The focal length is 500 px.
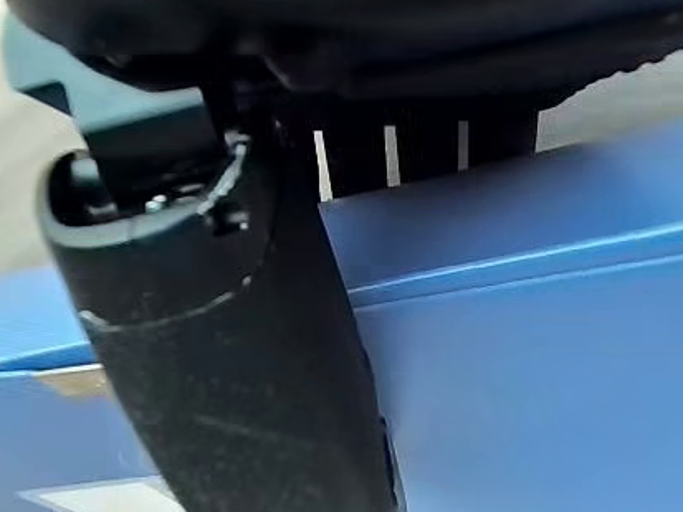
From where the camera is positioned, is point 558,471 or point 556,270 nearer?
point 556,270

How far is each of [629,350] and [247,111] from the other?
2.79 inches

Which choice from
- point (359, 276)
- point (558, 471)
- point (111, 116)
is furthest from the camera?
point (558, 471)

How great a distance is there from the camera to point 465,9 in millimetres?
52

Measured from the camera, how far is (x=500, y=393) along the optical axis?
9.3cm

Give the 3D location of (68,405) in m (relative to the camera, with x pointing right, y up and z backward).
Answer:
(-0.067, -0.037, -0.127)

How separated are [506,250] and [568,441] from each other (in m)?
0.051

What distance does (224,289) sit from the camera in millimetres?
62

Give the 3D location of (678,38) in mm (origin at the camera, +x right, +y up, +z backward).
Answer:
(42, 27, -61)

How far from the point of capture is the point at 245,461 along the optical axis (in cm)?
7.8

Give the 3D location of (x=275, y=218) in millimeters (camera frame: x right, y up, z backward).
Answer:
(-8, 5, -62)

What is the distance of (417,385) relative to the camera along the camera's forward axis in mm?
94

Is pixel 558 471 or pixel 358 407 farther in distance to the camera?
pixel 558 471

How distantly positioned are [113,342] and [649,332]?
3.14 inches

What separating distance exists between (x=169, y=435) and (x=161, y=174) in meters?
0.039

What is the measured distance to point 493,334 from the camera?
0.269 ft

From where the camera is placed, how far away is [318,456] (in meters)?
0.078

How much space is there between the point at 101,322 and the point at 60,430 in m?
0.095

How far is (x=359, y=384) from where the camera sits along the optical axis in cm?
7.8

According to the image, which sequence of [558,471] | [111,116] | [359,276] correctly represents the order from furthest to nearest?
[558,471] → [359,276] → [111,116]

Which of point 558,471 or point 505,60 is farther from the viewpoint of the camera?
point 558,471

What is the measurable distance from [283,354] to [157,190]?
0.026 m

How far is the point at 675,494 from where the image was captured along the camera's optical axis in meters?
0.106
